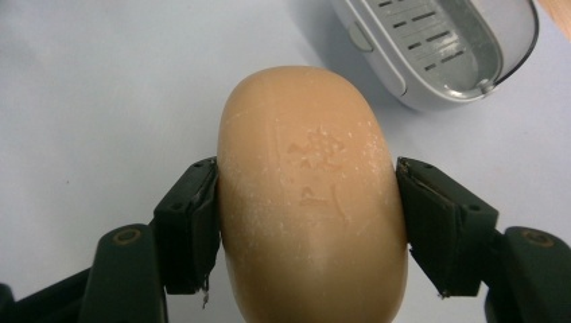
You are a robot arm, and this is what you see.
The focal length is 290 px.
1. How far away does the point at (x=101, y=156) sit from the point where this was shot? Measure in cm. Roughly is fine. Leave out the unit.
19
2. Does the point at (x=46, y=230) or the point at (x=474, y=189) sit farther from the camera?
point at (x=474, y=189)
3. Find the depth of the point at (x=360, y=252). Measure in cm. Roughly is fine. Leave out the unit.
7
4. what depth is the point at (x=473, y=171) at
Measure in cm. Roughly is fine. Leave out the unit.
21
